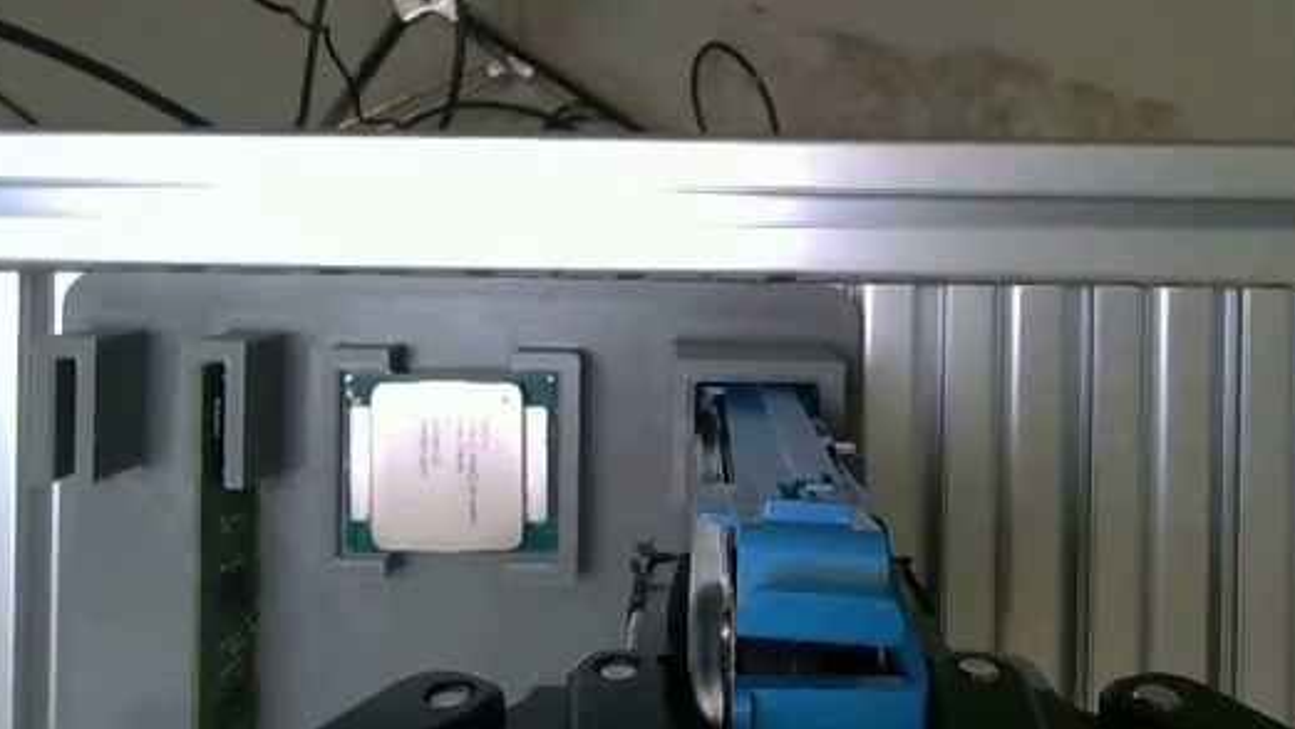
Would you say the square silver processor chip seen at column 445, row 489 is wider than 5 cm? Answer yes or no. No
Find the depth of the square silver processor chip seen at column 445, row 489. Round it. About 9 in
